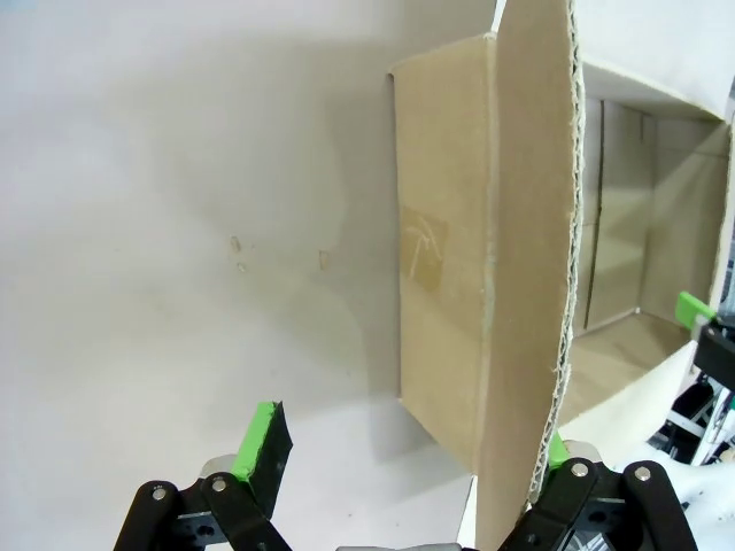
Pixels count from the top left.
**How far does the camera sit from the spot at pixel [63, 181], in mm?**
181 mm

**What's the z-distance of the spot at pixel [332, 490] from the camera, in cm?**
33.6 cm

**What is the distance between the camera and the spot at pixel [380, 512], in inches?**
14.7 in

